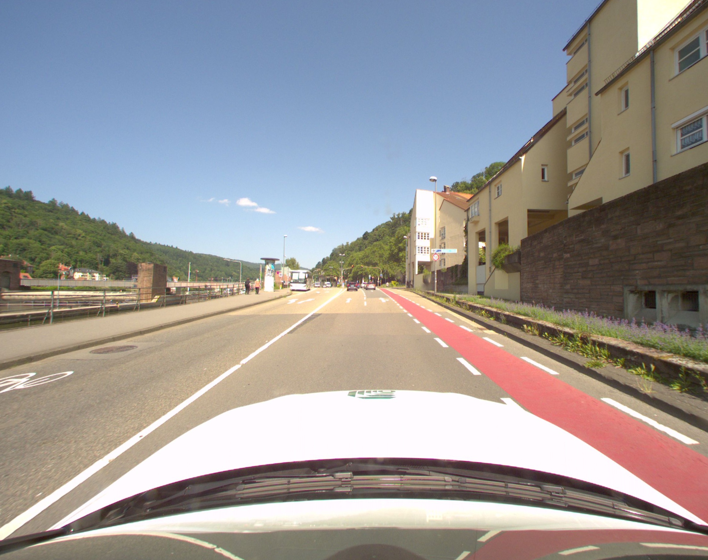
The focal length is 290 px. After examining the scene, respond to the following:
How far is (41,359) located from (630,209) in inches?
604

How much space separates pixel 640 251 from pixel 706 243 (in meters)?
1.74

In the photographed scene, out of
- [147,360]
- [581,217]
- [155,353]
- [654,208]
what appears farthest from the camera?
[581,217]

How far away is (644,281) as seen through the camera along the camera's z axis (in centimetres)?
790

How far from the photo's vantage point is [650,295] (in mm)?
7999

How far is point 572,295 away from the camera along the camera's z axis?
11.0 m

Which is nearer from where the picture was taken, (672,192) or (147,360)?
(147,360)

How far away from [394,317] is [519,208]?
13335 millimetres

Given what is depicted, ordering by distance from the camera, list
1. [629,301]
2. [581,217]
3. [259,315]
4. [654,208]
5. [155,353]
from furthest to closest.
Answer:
[259,315] → [581,217] → [629,301] → [654,208] → [155,353]

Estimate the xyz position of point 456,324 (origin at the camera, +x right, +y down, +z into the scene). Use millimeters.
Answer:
(3469, 1488, 9706)

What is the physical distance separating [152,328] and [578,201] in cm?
1880

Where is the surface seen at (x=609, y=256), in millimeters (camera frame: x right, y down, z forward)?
(8339, -764, 9158)

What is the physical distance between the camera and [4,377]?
529cm

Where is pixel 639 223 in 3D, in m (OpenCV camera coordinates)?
(8.24, -1.59, 8.06)

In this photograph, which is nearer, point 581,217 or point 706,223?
point 706,223

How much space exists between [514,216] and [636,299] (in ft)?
42.4

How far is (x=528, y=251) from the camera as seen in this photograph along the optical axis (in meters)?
15.4

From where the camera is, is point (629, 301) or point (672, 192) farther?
point (629, 301)

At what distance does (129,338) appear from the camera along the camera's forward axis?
8.81 m

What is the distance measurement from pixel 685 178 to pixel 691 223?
1150 millimetres

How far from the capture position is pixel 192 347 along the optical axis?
290 inches

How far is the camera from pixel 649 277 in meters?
7.77

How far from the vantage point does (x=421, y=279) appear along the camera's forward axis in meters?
51.0
